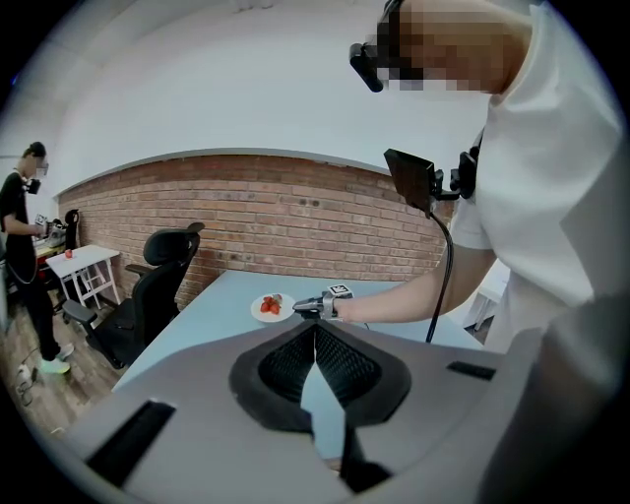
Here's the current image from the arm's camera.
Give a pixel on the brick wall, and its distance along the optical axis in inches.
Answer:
294,222, 32.0 inches
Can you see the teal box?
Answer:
no
